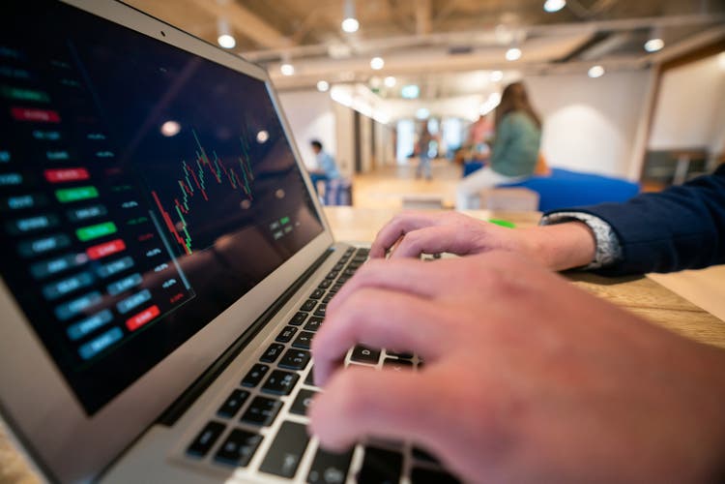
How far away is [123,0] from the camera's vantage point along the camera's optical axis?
387 millimetres

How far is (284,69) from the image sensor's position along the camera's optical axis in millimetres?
5523

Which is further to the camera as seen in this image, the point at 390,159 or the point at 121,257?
the point at 390,159

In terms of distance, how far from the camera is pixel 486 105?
399 inches

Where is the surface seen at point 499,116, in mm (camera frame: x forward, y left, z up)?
(2926, -1287, 1178)

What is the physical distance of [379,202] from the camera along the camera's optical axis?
4922mm

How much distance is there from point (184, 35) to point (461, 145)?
1303 centimetres

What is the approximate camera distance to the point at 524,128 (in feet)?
8.86

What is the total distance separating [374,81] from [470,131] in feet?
18.0

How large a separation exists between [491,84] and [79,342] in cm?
1091

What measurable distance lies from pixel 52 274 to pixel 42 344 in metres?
0.05

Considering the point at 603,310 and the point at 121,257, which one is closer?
the point at 603,310

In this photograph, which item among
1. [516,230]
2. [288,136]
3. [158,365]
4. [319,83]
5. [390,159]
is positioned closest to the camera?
[158,365]

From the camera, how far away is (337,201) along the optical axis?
2.80 m

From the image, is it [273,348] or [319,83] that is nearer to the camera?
[273,348]

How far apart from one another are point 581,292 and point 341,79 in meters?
7.10

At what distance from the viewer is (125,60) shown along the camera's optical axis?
1.12ft

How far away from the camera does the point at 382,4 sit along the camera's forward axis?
4.43 metres

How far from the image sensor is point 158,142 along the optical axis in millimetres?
354

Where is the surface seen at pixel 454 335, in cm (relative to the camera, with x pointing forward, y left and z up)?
(20, -6, -6)

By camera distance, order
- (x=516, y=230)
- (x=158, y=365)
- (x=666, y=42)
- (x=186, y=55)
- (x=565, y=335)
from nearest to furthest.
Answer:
(x=565, y=335)
(x=158, y=365)
(x=186, y=55)
(x=516, y=230)
(x=666, y=42)

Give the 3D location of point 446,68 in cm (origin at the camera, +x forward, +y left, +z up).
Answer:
(587, -158, 328)

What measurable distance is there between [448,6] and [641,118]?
479 centimetres
